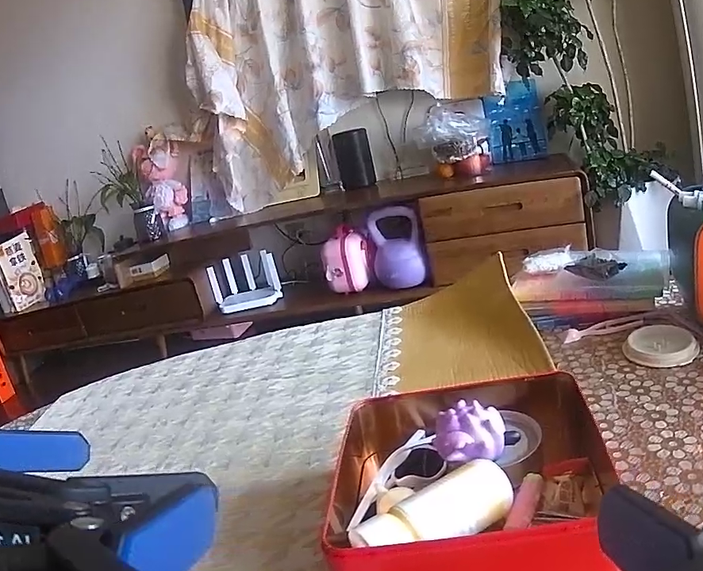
the spot at pixel (349, 191) / the spot at pixel (378, 293) distance (m)	0.40
Distance (the spot at pixel (101, 454), the spot at pixel (135, 181)) (m)	1.83
depth of the spot at pixel (135, 181) (m)	2.25
